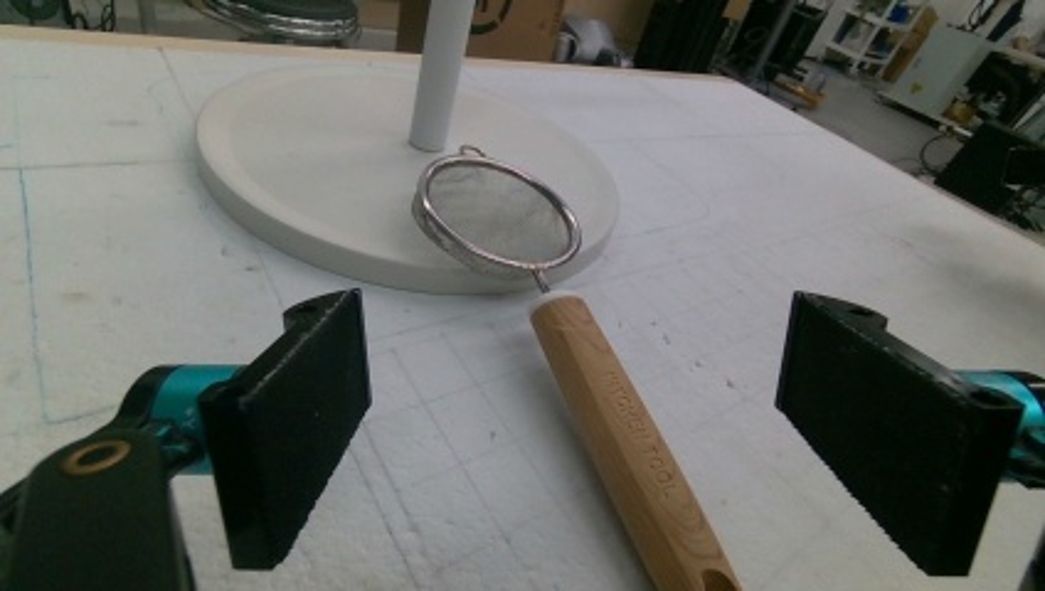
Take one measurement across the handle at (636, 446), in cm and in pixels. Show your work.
True size ≈ 2.1 cm
Edges: (597, 466), (659, 435)
Size in pixels = sqrt((659 - 597)^2 + (466 - 435)^2) = 69 px
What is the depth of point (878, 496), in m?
0.08
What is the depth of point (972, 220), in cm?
47.5
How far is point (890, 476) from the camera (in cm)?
7.5
